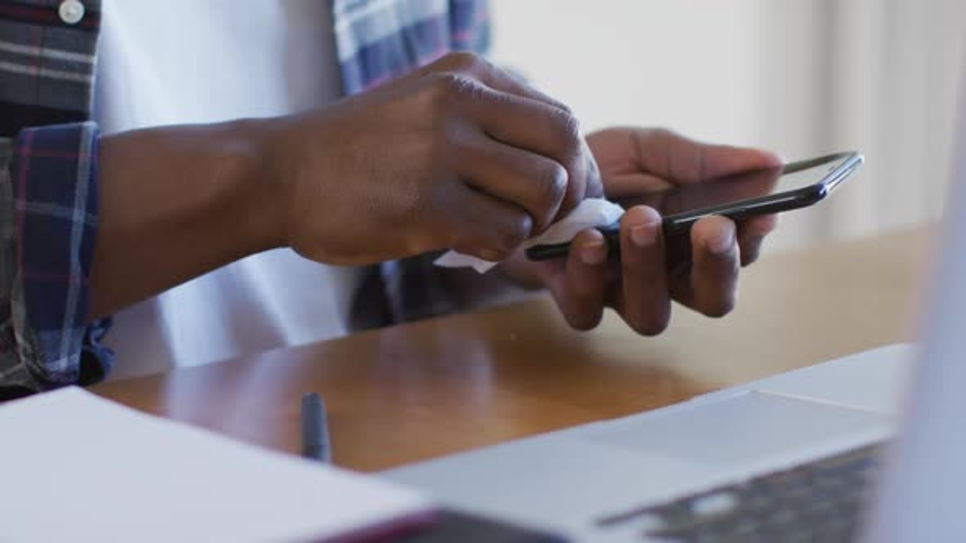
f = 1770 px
Q: Let me know the length of the smartphone. Give it in mm.
A: Around 152 mm
Q: Which has the larger depth value, the black pen or the smartphone?
A: The smartphone
Q: The black pen — how wide is it in reality in mm?
A: Around 9 mm
